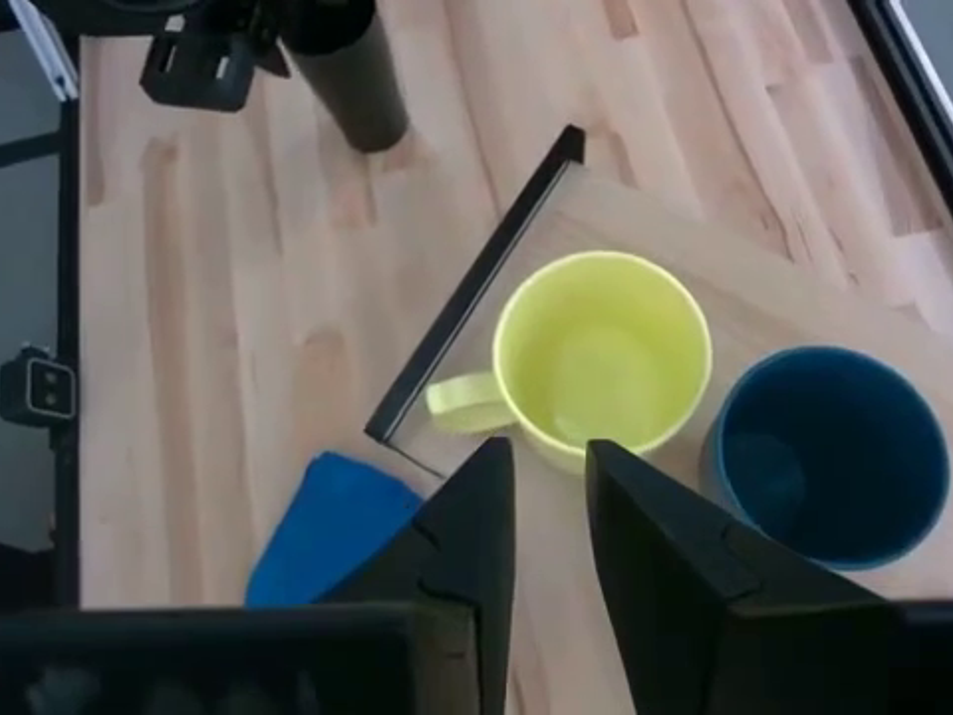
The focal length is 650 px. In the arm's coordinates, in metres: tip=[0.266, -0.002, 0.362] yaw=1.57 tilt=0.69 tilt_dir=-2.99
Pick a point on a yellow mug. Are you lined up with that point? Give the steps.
Yellow mug: at (604, 358)
Where the gripper would land if lowered vertically: (585, 548)
Error right in the picture ≈ 0.014 m
Error up in the picture ≈ 0.088 m
Picture right, in the arm's axes = (cos(yaw), sin(yaw)) = (cos(1.57), sin(1.57)) = (0.001, 1.000)
Picture up, in the arm's axes = (-sin(yaw), cos(yaw)) = (-1.000, 0.001)
Move = error right * picture right + error up * picture up = 0.014 * (0.001, 1.000) + 0.088 * (-1.000, 0.001) = (-0.088, 0.014) m
Goal = tip + move = (0.266, -0.002) + (-0.088, 0.014) = (0.178, 0.012) m
Length of the move = sqrt((-0.088)^2 + 0.014^2) = 0.089 m
Lined up (within 0.02 m)? 0.089 >= 0.02, so no
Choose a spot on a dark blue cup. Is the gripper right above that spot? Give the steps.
Dark blue cup: at (830, 455)
Where the gripper would land if lowered vertically: (585, 548)
Error right in the picture ≈ 0.111 m
Error up in the picture ≈ 0.033 m
Picture right, in the arm's axes = (cos(yaw), sin(yaw)) = (cos(1.57), sin(1.57)) = (0.001, 1.000)
Picture up, in the arm's axes = (-sin(yaw), cos(yaw)) = (-1.000, 0.001)
Move = error right * picture right + error up * picture up = 0.111 * (0.001, 1.000) + 0.033 * (-1.000, 0.001) = (-0.033, 0.111) m
Goal = tip + move = (0.266, -0.002) + (-0.033, 0.111) = (0.233, 0.109) m
Length of the move = sqrt((-0.033)^2 + 0.111^2) = 0.116 m
Lined up (within 0.02 m)? 0.116 >= 0.02, so no
